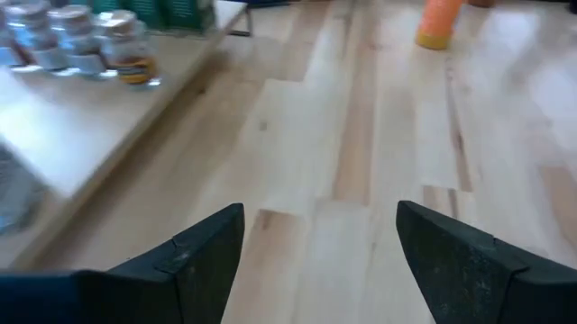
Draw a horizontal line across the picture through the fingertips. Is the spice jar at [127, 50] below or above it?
Above.

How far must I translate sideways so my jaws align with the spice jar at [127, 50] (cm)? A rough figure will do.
Left: 15 centimetres.

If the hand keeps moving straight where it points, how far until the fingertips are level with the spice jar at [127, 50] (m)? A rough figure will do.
~0.17 metres.

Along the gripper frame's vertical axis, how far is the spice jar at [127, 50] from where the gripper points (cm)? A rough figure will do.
Up: 6 centimetres.

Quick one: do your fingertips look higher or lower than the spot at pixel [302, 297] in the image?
Higher.

